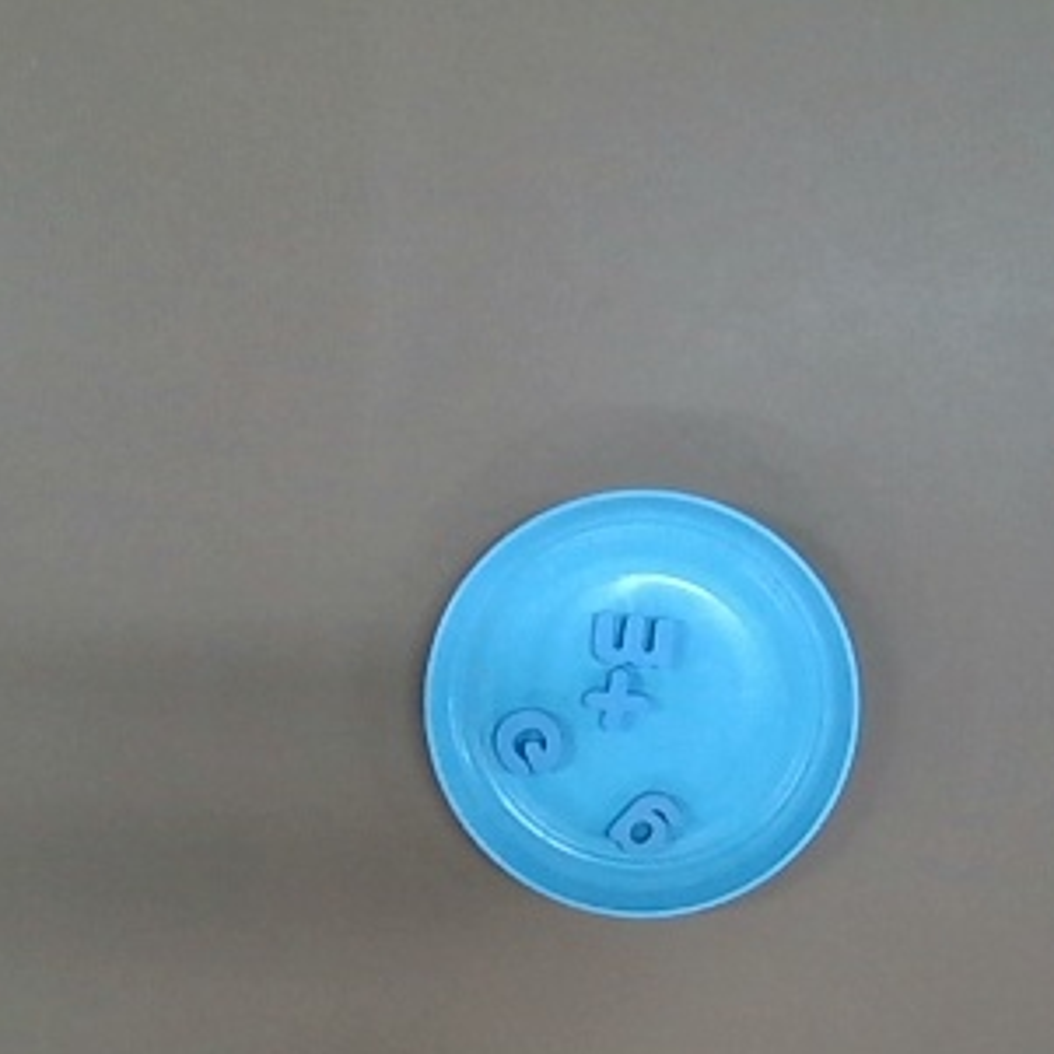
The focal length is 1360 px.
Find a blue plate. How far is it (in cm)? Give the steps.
Pixel: (646, 670)
Opposite edges: (425, 703), (859, 703)
Apparent size = 859 - 425 = 434 px
Real size: about 19.7 cm
Depth = focal length * real size / apparent size = 1360 * 19.7 / 434 = 61.7 cm
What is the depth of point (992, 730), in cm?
63.4
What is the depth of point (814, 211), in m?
0.590
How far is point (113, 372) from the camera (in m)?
0.615
